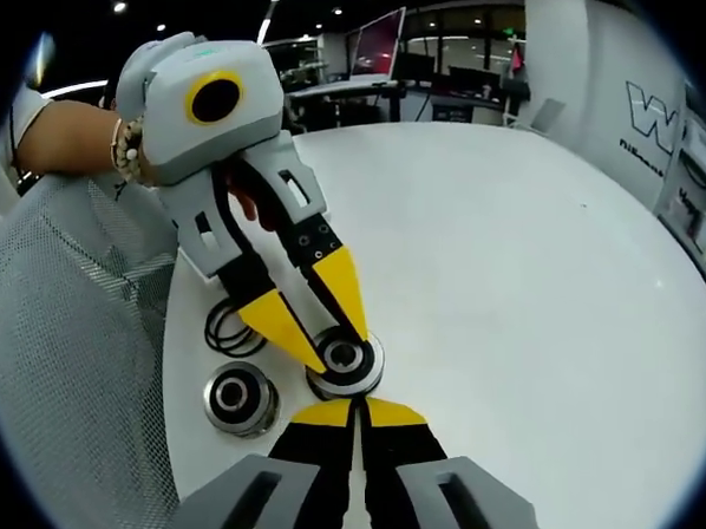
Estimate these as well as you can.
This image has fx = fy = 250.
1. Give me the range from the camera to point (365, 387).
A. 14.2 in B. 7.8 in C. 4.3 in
C
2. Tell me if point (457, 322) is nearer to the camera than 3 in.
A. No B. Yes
A
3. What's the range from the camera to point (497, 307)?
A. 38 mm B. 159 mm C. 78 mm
B
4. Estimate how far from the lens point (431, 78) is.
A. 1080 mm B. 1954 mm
B
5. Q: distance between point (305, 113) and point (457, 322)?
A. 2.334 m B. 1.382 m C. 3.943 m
C
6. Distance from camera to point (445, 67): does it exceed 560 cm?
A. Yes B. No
B
